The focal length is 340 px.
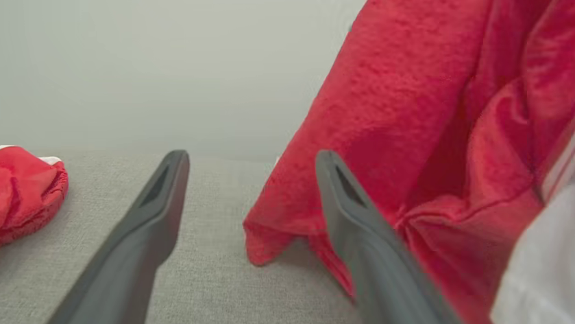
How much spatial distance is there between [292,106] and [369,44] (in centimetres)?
51.5

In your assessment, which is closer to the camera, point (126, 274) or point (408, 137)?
point (126, 274)

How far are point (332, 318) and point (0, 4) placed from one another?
2.523ft

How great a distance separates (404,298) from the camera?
0.213 feet

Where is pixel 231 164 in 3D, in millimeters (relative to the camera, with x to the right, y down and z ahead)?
(-72, 3, 424)

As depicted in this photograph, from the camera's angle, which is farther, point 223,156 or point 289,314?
point 223,156

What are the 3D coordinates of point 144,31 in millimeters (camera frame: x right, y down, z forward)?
(-273, -248, 603)

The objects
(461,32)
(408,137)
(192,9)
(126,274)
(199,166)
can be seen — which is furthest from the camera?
(192,9)

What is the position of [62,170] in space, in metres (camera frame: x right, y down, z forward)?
(-0.224, 0.009, 0.317)

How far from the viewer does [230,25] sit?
1.989ft

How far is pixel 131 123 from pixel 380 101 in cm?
64.4

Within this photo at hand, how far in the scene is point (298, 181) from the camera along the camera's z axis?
0.226 meters

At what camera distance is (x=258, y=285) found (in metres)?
0.259

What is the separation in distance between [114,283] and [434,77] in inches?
6.43

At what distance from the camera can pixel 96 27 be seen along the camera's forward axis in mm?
592

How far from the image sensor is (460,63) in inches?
6.54

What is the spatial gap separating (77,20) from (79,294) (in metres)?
0.699

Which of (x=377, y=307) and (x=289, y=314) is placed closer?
(x=377, y=307)

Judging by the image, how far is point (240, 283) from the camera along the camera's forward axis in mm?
258

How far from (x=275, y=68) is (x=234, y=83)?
87 mm

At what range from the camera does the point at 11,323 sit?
0.670 ft

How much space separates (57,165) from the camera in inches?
12.71

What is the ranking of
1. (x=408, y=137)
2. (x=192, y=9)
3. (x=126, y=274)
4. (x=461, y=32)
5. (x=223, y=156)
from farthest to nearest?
(x=223, y=156)
(x=192, y=9)
(x=408, y=137)
(x=461, y=32)
(x=126, y=274)
